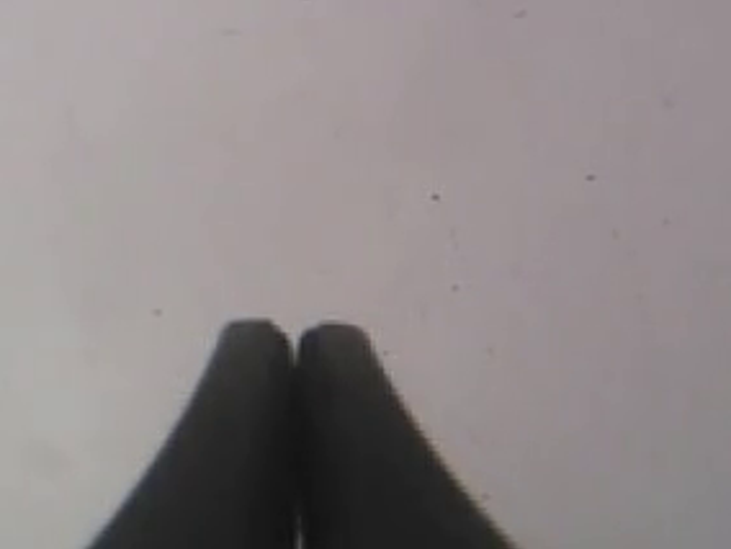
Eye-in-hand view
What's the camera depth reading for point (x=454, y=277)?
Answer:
23.3 cm
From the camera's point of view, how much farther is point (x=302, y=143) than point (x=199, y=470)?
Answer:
13.5 cm
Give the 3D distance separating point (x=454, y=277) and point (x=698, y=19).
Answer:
6.2 cm
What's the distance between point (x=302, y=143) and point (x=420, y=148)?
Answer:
2.1 cm
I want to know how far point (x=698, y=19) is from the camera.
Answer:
20.8 cm
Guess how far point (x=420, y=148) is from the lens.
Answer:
22.4 cm
